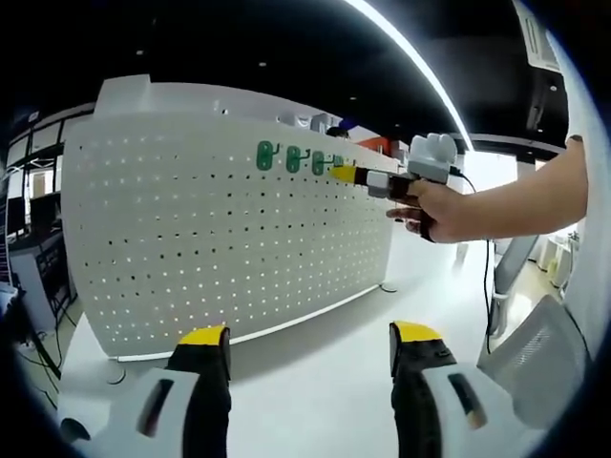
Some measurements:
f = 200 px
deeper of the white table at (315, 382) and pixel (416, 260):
pixel (416, 260)
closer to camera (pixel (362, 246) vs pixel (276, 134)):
pixel (276, 134)
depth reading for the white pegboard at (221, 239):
27 centimeters
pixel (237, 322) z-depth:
31 centimeters
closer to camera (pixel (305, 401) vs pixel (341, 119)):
pixel (305, 401)
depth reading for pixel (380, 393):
21 centimeters
